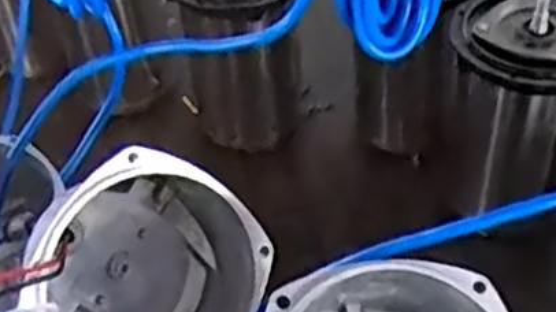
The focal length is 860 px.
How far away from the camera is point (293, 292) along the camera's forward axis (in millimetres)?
413

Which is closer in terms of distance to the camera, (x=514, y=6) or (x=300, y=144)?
(x=514, y=6)

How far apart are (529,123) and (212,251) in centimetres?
34.5

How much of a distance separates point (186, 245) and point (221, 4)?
325 mm

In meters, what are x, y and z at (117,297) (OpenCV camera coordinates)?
(-0.101, 0.089, 0.536)

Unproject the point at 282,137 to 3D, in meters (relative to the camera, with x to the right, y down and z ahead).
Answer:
(0.005, -0.021, 0.962)

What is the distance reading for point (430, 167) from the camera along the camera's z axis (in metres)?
0.867

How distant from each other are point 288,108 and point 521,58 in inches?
11.75

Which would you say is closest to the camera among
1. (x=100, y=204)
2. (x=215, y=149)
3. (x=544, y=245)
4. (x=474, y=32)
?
(x=100, y=204)

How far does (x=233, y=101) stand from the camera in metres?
0.900

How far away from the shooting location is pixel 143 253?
1.776ft

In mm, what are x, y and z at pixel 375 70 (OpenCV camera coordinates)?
(102, -89, 890)

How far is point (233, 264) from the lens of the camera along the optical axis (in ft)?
1.718

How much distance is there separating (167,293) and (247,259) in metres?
0.077

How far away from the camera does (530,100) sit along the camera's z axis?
2.438 ft

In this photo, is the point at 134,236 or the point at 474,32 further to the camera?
the point at 474,32

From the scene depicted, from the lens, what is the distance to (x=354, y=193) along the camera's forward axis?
850 mm

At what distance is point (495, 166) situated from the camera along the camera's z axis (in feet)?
2.556

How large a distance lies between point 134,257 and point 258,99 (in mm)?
390

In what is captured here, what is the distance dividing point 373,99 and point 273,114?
4.26 inches

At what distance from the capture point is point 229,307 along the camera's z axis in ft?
1.700

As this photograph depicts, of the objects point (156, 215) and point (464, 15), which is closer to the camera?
point (156, 215)

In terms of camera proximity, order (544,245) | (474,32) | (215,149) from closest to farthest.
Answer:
(474,32) < (544,245) < (215,149)
